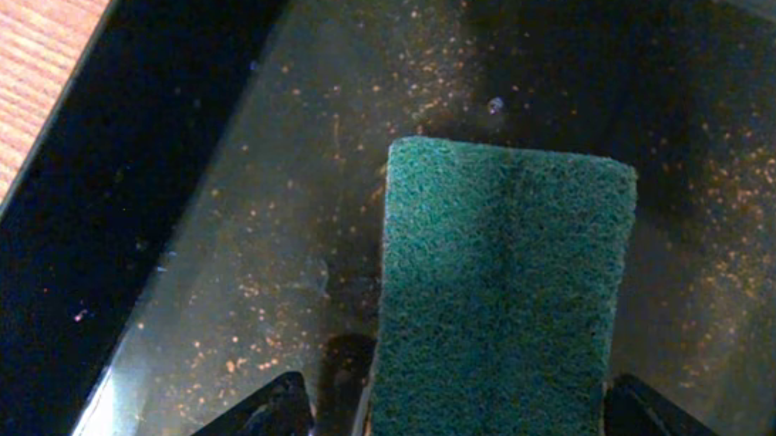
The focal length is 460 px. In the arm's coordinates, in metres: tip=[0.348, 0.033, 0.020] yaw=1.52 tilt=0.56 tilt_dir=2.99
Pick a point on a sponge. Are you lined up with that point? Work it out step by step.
Sponge: at (499, 291)
Spot straight below the gripper: (452, 398)
Error right in the picture ~ 0.010 m
Error up in the picture ~ 0.023 m
Picture right, in the arm's axes = (cos(yaw), sin(yaw)) = (cos(1.52), sin(1.52)) = (0.051, 0.999)
Picture up, in the arm's axes = (-sin(yaw), cos(yaw)) = (-0.999, 0.051)
Move = error right * picture right + error up * picture up = 0.010 * (0.051, 0.999) + 0.023 * (-0.999, 0.051) = (-0.022, 0.011) m
Target = tip + move = (0.348, 0.033) + (-0.022, 0.011) = (0.326, 0.044) m
Distance to move = sqrt((-0.022)**2 + 0.011**2) = 0.025 m
Lined up (within 0.02 m)? 0.025 >= 0.02, so no
